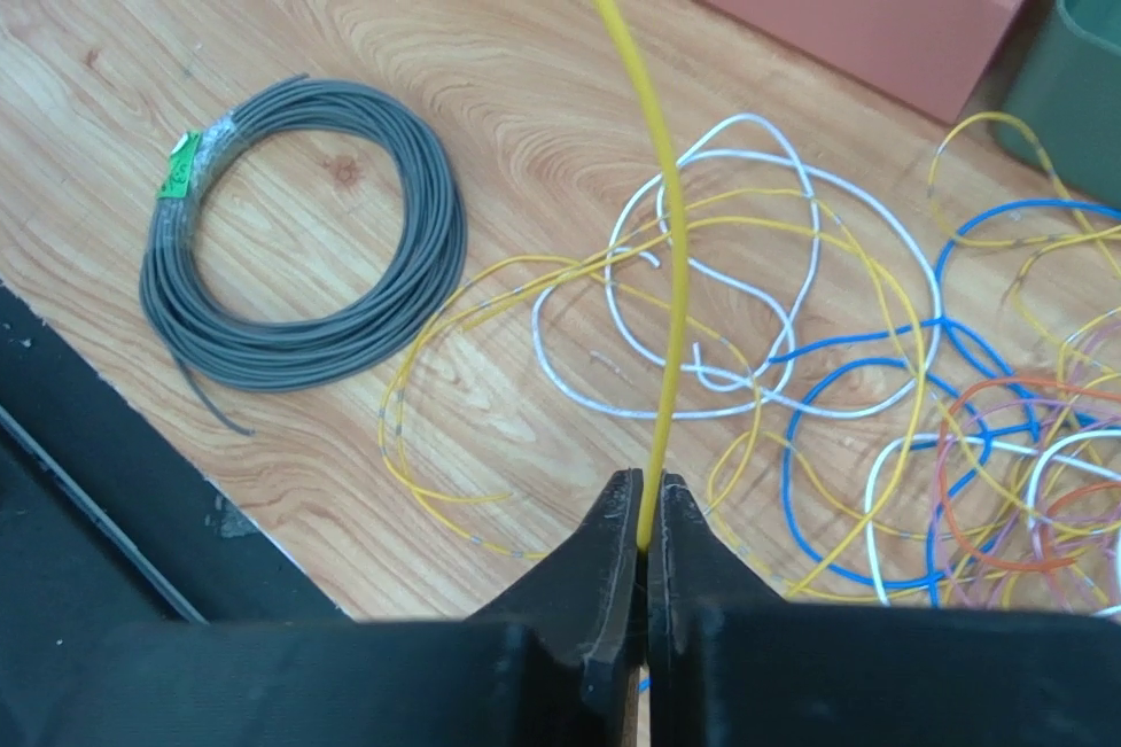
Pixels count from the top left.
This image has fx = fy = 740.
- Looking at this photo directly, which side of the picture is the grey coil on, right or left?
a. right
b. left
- b
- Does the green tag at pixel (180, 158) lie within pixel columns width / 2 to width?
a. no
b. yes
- a
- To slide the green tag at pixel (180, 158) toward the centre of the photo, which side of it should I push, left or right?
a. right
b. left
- b
